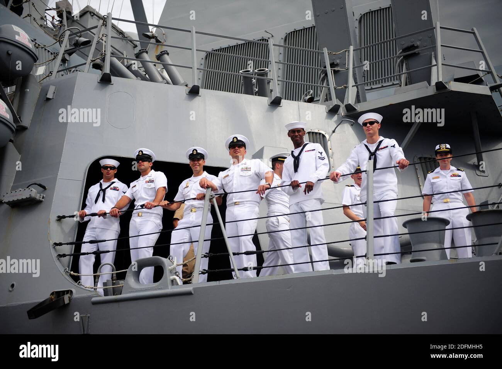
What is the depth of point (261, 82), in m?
6.742
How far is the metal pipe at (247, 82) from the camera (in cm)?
679.7
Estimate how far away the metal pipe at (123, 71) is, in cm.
650.8
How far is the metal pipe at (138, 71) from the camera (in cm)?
762.1
